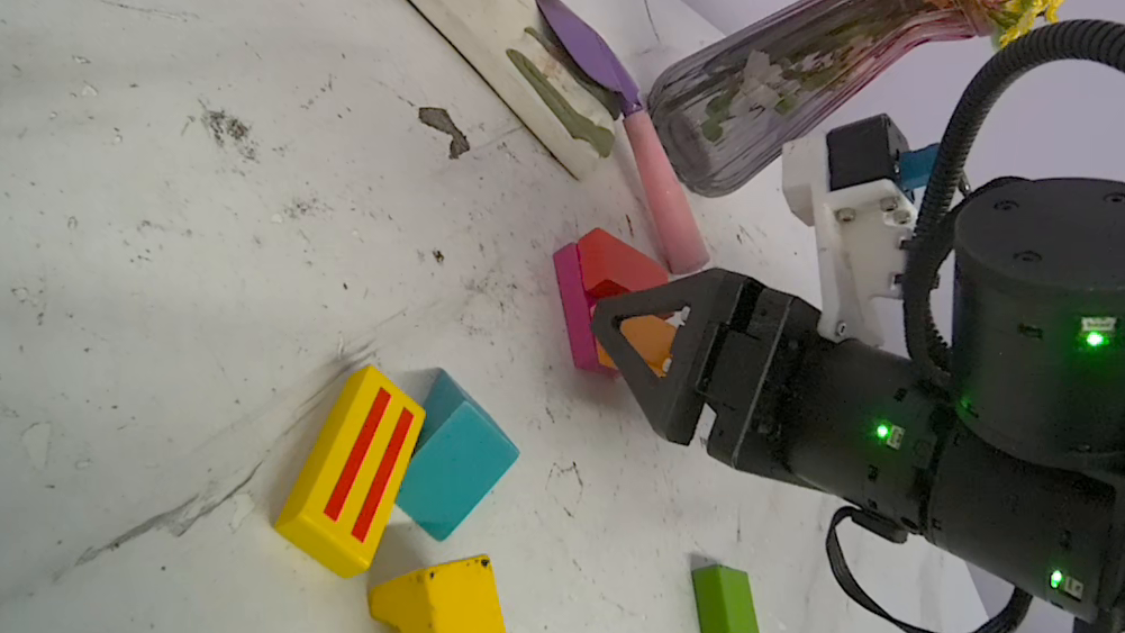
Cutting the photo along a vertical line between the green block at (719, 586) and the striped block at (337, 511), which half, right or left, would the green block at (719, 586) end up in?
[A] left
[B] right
[B]
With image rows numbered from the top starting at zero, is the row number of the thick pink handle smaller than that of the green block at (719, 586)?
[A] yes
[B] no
[A]
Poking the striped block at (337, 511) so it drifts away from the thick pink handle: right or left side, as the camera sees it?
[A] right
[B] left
[A]
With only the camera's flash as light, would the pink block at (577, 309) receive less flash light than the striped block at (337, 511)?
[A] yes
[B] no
[A]
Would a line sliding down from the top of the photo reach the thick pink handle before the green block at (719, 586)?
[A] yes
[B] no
[A]
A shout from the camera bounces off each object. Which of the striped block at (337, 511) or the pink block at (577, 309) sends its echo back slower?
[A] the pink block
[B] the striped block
[A]
